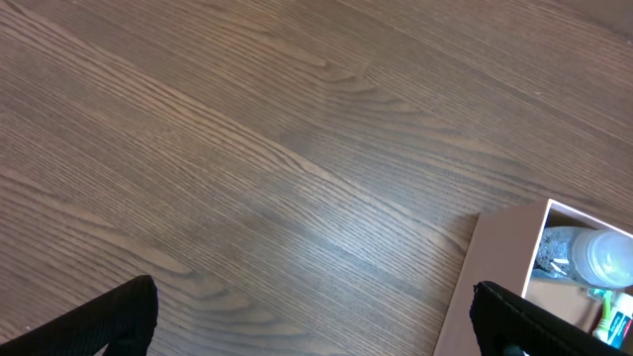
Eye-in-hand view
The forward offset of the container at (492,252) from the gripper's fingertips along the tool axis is 17.7 centimeters.
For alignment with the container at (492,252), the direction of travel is right.
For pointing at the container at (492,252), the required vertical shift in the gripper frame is down.
